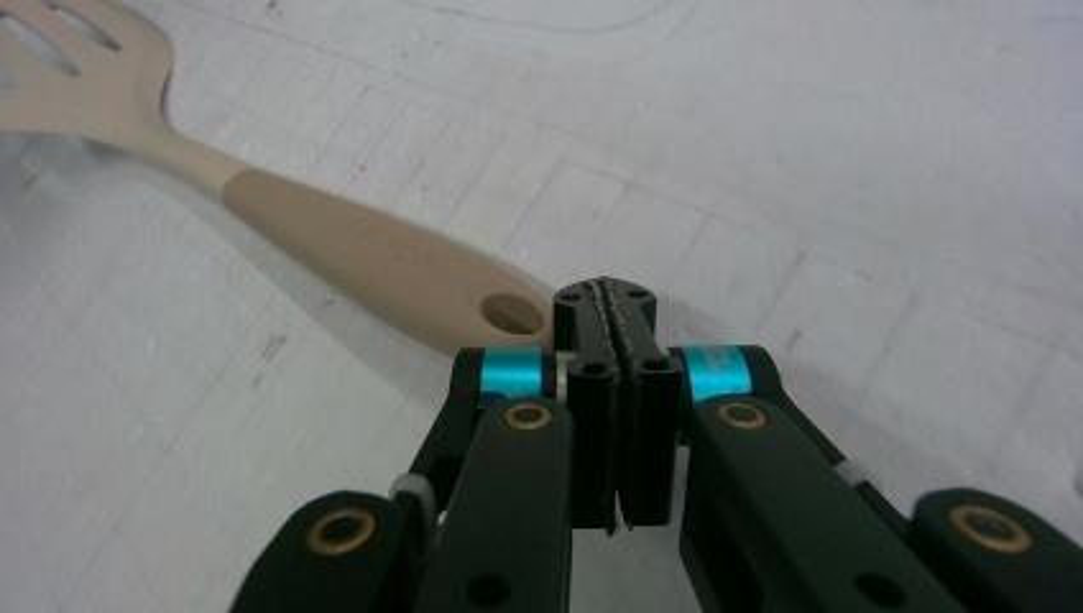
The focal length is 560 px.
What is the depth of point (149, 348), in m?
0.170
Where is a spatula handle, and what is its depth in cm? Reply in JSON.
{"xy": [422, 282], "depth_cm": 11.3}
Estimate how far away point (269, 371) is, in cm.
14.7
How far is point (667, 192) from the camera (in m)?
0.120
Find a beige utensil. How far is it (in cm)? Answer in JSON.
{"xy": [85, 90], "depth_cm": 21.3}
